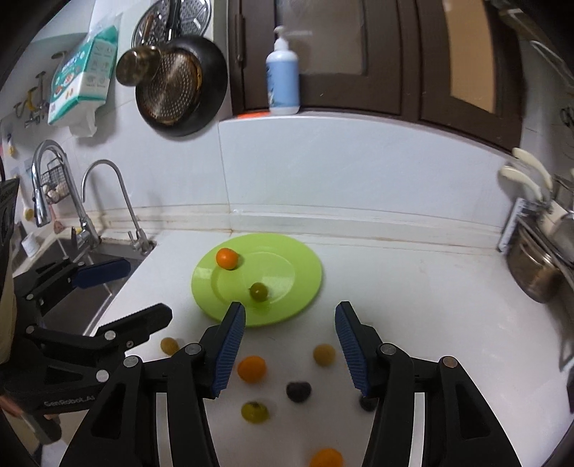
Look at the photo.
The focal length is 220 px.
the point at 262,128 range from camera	363 mm
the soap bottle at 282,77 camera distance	305 mm
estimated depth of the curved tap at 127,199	384 mm
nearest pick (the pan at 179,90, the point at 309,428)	the point at 309,428
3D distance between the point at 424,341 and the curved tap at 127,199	615 mm
